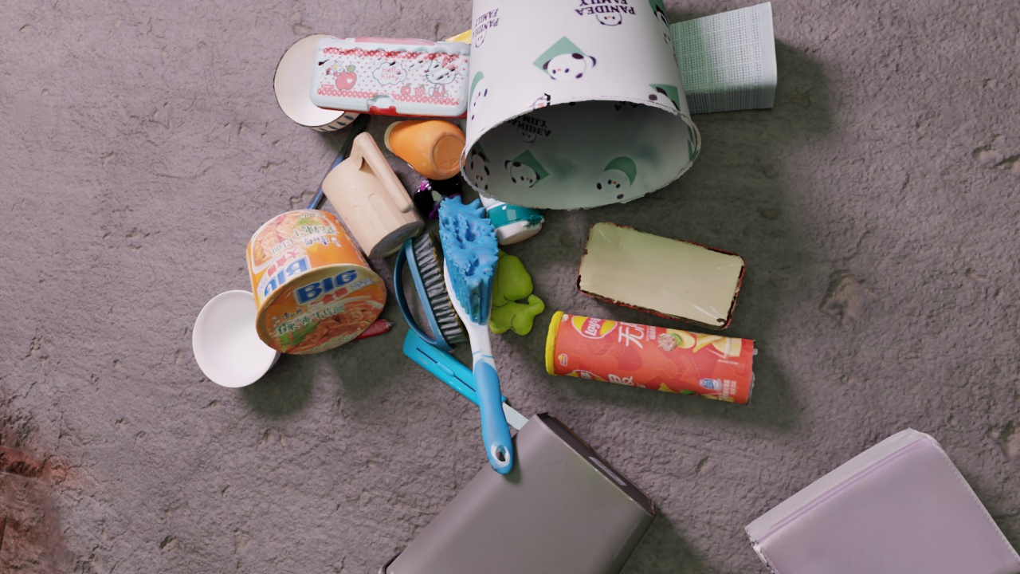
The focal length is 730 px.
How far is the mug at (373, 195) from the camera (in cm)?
85.7
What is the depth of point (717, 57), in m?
0.74
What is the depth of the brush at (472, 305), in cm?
75.7
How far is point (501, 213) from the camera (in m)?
0.81
